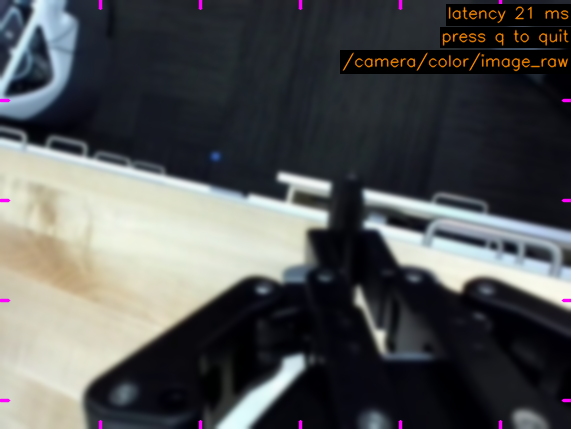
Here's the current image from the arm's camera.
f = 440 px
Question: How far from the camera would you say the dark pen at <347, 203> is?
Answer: 0.5ft

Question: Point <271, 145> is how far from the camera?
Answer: 4.2ft

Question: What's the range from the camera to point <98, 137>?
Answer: 4.7ft

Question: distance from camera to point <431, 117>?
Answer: 3.8ft

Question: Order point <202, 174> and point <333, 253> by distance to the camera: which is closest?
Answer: point <333, 253>

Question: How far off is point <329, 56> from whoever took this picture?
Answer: 4.1ft

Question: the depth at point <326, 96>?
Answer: 4.1ft

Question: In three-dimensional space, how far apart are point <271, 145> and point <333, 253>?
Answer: 3.8ft

